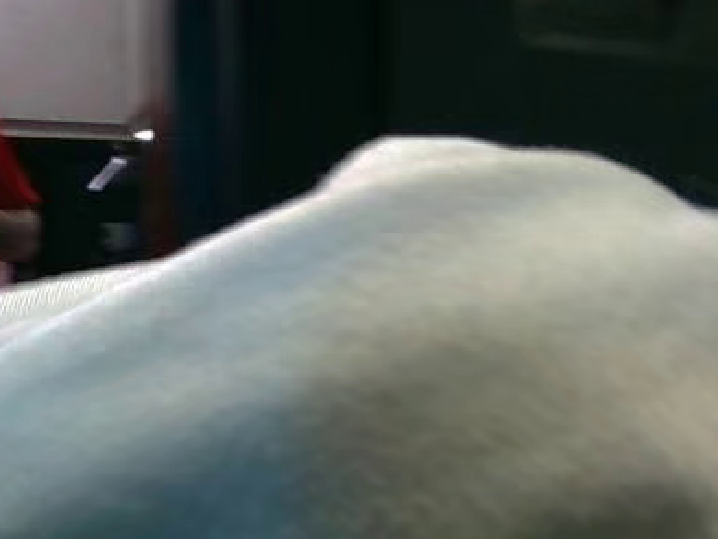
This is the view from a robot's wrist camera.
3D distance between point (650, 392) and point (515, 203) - 1.9 cm
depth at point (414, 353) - 6.2 cm
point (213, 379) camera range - 7.2 cm
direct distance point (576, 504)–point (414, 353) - 1.7 cm
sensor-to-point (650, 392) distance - 6.2 cm
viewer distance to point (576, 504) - 5.8 cm
